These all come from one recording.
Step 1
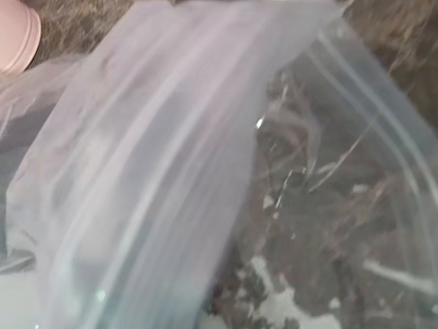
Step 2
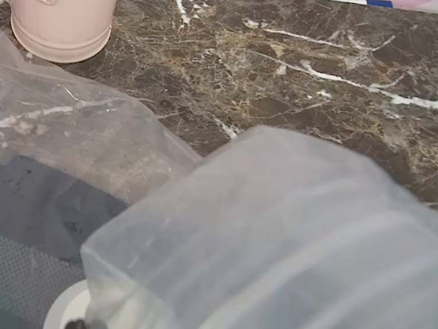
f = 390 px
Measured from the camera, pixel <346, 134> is 38.5 cm away.
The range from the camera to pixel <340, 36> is 44.8 cm.
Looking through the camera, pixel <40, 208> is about 24.7 cm away.
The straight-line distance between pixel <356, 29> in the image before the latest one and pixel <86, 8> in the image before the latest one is 25.1 cm.
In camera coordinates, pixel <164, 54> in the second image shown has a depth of 34.9 cm.
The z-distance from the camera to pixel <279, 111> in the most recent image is 36.9 cm.
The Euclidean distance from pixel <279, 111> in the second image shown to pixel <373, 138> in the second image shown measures 8.2 cm.
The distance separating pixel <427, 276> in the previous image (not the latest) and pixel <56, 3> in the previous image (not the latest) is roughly 38.8 cm.
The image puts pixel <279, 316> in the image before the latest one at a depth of 26.2 cm.
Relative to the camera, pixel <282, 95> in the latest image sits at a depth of 37.9 cm.
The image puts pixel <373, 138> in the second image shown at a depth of 39.5 cm.
